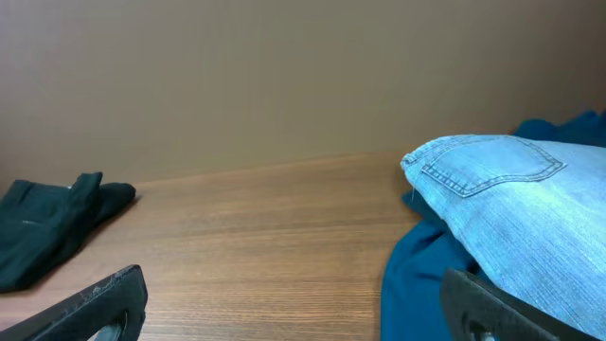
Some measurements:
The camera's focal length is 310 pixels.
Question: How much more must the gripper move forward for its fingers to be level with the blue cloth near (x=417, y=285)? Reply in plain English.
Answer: Ignoring sideways offset, the blue cloth near (x=417, y=285) is ahead of the fingertips along the tool axis by 0.141 m.

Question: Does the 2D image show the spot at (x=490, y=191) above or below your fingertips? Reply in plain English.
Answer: In the 2D image, the spot at (x=490, y=191) is above the fingertips.

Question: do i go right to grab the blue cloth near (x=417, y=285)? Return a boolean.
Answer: True

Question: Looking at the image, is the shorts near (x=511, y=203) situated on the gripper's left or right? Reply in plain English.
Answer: From the hand's current position, the shorts near (x=511, y=203) is to the right.

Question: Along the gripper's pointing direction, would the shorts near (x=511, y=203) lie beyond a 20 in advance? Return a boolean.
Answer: False

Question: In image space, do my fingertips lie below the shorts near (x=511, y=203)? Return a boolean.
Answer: True.

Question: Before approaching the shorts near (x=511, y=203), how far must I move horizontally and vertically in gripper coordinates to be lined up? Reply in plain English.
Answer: The alignment correction needed for the shorts near (x=511, y=203) in the gripper's frame is 0.194 m to the right and 0.074 m down.

